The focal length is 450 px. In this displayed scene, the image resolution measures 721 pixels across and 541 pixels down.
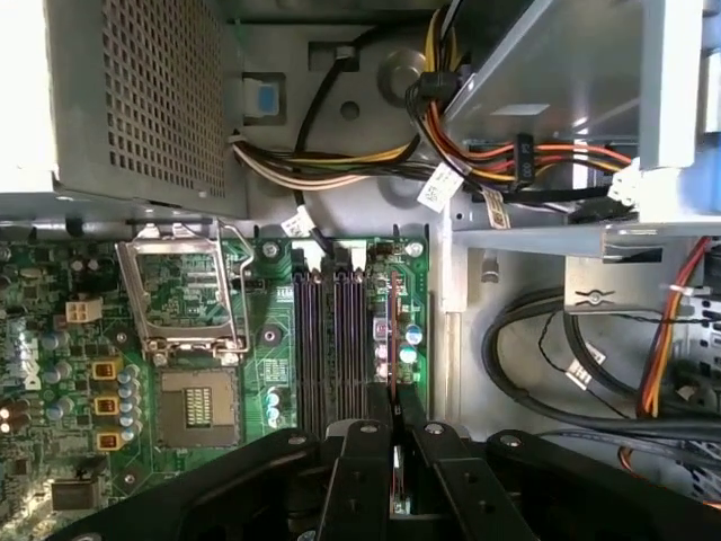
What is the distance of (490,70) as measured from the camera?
0.419ft

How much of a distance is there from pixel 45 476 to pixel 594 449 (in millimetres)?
294

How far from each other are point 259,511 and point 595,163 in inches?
7.94

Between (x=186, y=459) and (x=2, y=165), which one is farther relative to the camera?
(x=186, y=459)

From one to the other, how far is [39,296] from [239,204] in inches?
4.41

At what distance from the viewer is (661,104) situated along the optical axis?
0.075 metres

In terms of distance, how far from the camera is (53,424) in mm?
227

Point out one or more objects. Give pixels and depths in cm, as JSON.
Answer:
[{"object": "square socket", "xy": [186, 298], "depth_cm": 22.4}, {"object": "perforated grey box", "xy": [141, 95], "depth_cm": 11.3}, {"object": "ram", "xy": [393, 395], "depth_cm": 16.4}]

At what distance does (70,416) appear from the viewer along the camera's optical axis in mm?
227

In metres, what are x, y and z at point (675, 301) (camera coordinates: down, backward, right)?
(0.011, -0.184, 0.131)

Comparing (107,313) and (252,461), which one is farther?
(107,313)

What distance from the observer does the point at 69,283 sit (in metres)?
0.221

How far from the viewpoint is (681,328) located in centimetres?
25.1

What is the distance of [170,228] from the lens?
194 mm

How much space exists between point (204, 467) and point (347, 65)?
19.9 cm

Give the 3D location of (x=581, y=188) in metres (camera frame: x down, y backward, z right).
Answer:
(-0.042, -0.215, 0.107)

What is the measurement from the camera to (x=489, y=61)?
5.00 inches

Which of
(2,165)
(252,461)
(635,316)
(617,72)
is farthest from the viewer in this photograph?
(635,316)
